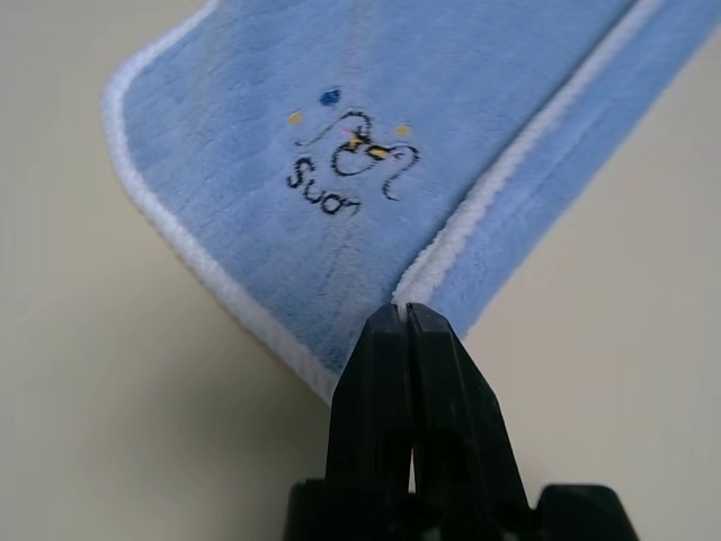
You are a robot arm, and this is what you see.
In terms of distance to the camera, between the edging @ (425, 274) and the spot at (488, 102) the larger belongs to the spot at (488, 102).
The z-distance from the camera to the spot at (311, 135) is 0.162 m.
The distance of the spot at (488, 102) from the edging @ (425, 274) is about 0.073 m.
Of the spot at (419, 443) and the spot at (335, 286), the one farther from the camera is the spot at (335, 286).
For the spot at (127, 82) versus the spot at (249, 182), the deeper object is the spot at (127, 82).
